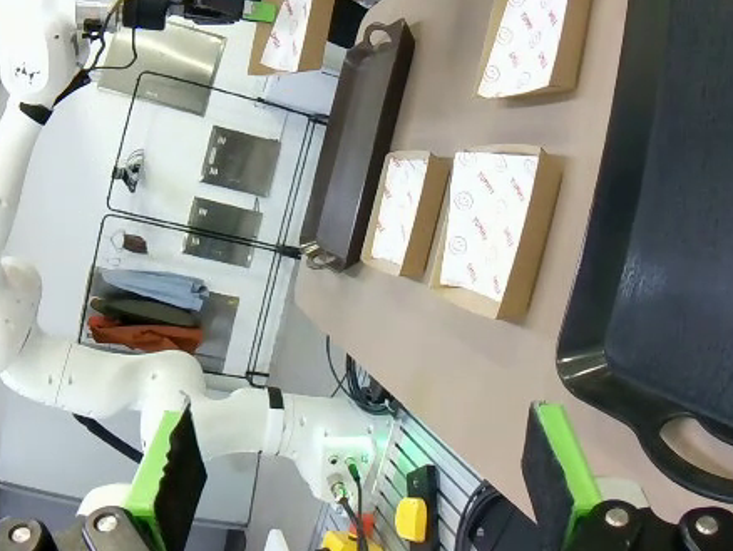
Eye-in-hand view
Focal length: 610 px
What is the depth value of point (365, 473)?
Approximately 0.98 metres
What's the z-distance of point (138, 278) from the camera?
Approximately 4.02 metres
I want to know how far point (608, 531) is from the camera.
Approximately 0.09 metres
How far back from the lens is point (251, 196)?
Approximately 4.26 metres
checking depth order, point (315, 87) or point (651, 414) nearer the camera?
Point (651, 414)
